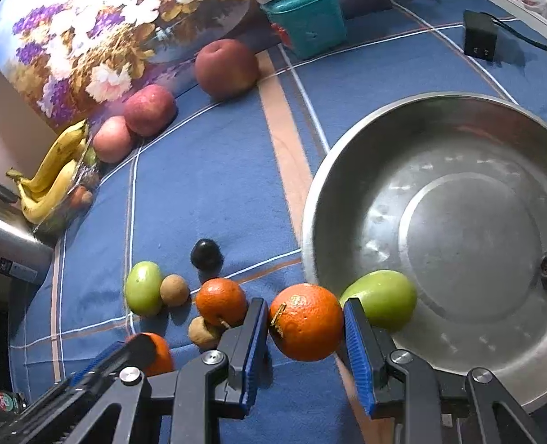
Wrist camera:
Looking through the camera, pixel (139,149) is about 35.9 centimeters away.
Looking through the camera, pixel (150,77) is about 34.8 centimeters away.
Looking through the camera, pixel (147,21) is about 27.9 centimeters away.
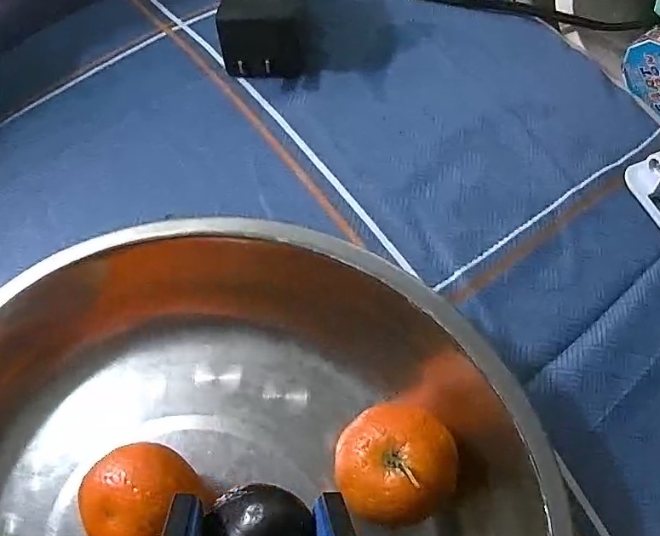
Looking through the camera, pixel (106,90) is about 25.8 centimeters away.
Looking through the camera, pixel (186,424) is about 16.9 centimeters away.
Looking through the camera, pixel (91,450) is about 16.3 centimeters away.
